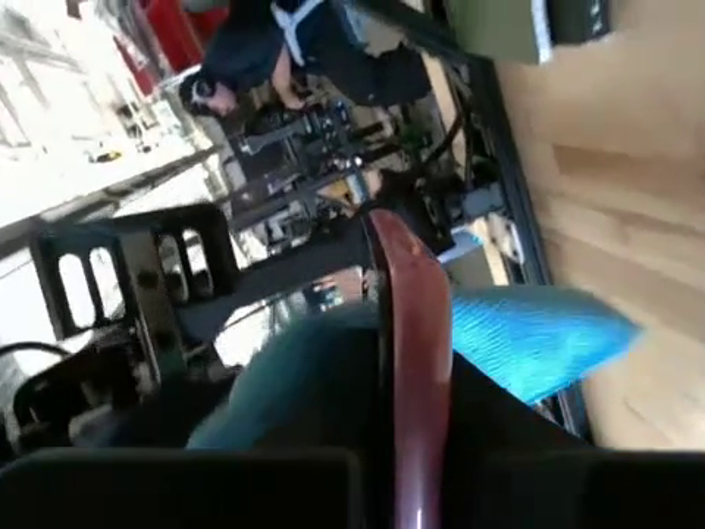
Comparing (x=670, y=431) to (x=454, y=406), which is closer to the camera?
(x=454, y=406)

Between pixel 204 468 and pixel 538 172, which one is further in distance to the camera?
pixel 538 172

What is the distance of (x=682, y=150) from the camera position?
27.7 cm

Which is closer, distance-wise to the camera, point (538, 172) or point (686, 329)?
point (686, 329)

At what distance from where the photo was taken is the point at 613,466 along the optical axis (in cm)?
3.5

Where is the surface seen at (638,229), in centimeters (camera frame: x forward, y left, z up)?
(34.7, -20.9, 2.5)

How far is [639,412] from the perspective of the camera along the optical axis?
46.0cm

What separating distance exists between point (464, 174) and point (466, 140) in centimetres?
3.7

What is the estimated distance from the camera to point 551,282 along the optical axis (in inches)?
20.56

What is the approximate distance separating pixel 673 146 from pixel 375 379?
29.1 centimetres

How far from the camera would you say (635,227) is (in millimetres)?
349

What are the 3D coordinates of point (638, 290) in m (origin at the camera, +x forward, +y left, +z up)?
(0.378, -0.228, -0.021)

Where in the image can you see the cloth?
(539, 338)

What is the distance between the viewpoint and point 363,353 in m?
0.09

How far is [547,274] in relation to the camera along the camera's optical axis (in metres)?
0.52

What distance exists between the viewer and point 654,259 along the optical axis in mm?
344

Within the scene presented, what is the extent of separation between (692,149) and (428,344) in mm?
283

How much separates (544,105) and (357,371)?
15.04 inches
